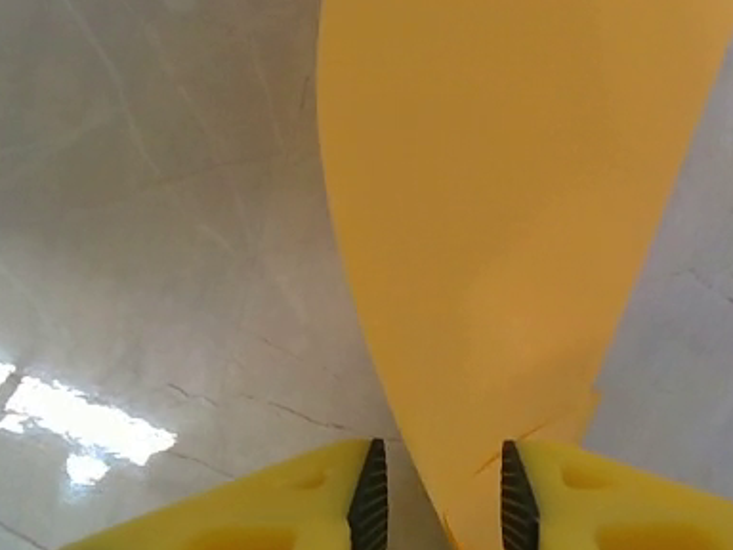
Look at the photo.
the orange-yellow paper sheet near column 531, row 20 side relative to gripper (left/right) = right
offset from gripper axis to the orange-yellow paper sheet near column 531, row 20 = 1.5 cm right and 4.4 cm up
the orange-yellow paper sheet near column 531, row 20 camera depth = 12.2 cm
